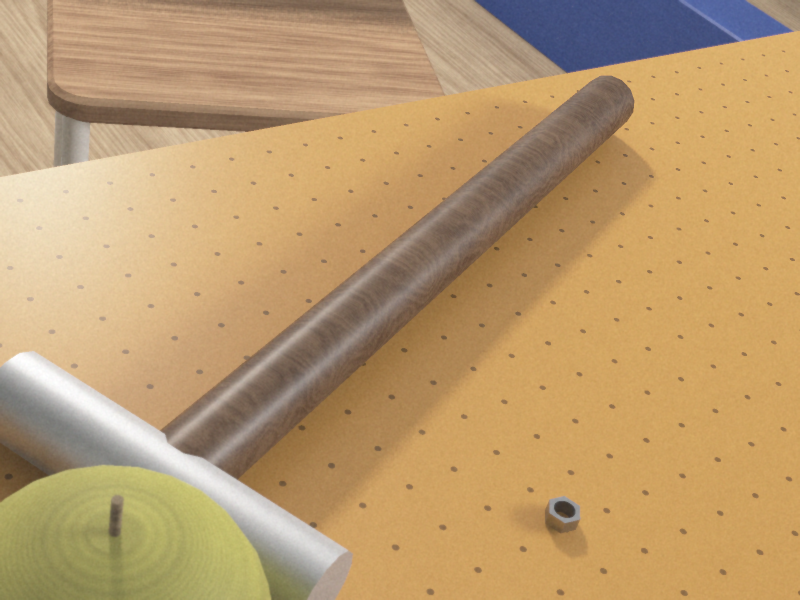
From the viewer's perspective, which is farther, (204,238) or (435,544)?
(204,238)

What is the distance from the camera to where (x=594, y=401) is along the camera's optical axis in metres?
0.425

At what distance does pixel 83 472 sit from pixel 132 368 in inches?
4.73

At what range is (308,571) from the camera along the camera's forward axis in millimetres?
313

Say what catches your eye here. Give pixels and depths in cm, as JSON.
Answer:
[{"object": "nut", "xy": [564, 508], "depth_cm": 38.0}]

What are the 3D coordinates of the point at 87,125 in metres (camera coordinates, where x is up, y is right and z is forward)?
(0.181, -0.324, 1.286)

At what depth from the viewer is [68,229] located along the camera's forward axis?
0.440 meters

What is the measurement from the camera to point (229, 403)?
35.3cm

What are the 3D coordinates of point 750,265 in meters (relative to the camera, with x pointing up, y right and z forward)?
(0.014, 0.145, 0.511)

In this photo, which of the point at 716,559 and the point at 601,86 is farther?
the point at 601,86

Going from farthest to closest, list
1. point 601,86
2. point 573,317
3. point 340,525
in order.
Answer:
point 601,86
point 573,317
point 340,525

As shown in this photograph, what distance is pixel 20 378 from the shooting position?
344 millimetres

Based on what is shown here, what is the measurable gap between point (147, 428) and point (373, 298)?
9.5 cm

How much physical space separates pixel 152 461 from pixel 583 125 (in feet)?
0.883

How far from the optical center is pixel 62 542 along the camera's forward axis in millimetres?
253

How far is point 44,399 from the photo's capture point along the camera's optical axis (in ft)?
1.116

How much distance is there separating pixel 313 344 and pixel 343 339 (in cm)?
1.2

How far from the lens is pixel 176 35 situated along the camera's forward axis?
1394 millimetres
